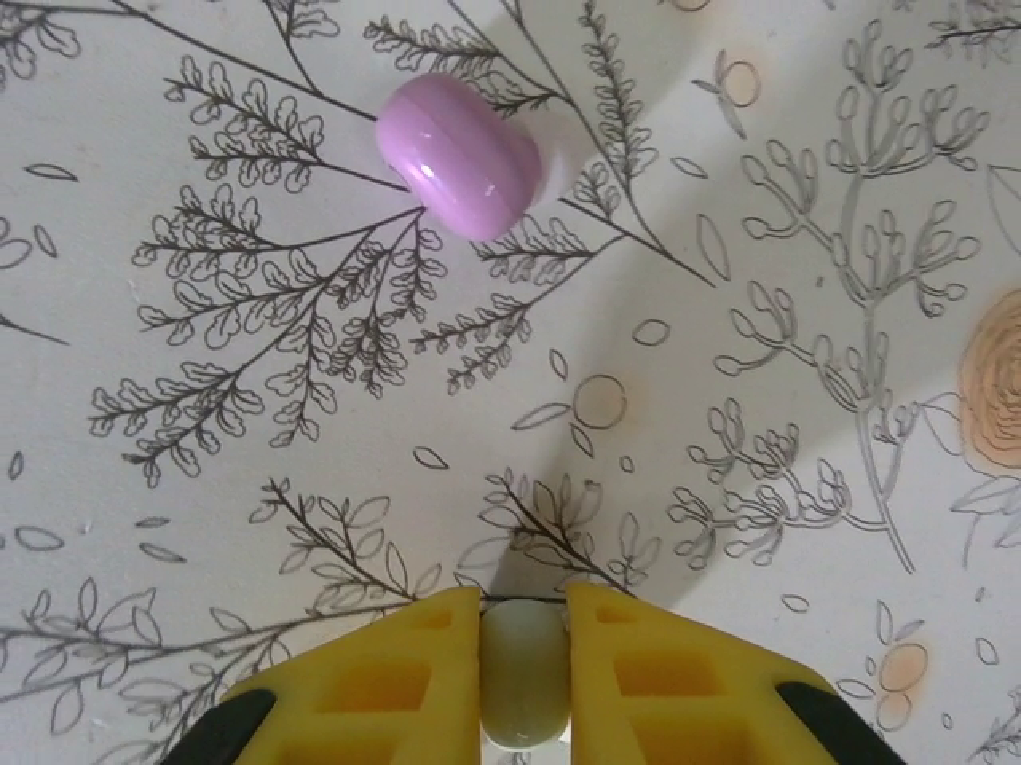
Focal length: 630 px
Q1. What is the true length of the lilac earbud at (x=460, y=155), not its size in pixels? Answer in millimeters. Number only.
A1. 21

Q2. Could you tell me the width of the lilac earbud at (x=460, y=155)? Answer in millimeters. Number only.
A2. 14

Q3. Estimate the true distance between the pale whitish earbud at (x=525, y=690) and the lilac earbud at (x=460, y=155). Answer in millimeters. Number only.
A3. 71

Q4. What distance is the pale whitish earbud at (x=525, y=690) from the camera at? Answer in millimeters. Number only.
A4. 86

